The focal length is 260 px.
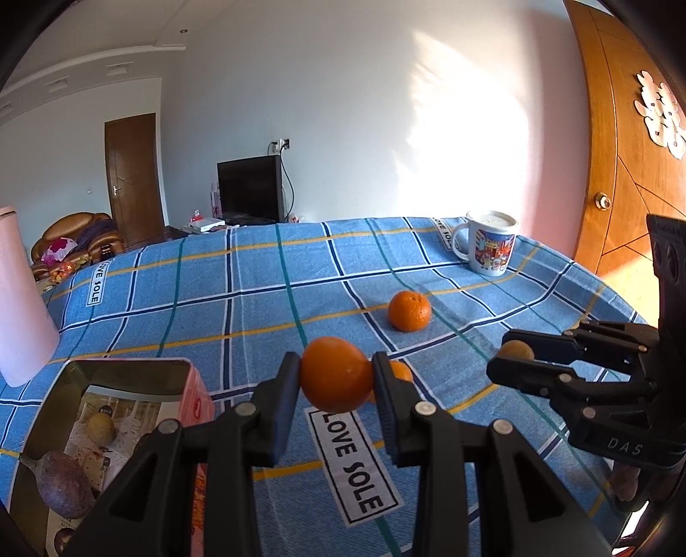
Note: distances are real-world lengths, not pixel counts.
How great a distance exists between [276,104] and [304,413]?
188.6cm

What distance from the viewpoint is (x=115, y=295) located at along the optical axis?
28.5 centimetres

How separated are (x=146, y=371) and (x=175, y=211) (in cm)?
406.2

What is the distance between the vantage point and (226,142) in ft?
6.247

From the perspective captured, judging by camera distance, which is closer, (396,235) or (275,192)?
(396,235)

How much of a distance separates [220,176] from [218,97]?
0.903 m

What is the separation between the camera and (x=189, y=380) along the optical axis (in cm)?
14.4

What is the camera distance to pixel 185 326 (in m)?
0.269

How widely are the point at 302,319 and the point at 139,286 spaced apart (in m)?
0.250

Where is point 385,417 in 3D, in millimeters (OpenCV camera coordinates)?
(18, 44, 84)

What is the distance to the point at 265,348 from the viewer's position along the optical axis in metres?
0.244

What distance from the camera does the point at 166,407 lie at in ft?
0.550

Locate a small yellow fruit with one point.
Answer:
[101,431]

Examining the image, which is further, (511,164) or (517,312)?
(511,164)

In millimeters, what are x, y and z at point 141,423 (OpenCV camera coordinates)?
(-157, 105, 149)

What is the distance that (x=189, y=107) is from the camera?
211.3 centimetres

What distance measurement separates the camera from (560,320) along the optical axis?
26.9 centimetres

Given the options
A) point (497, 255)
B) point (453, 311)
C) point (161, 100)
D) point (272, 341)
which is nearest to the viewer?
point (272, 341)

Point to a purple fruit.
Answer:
(64, 484)
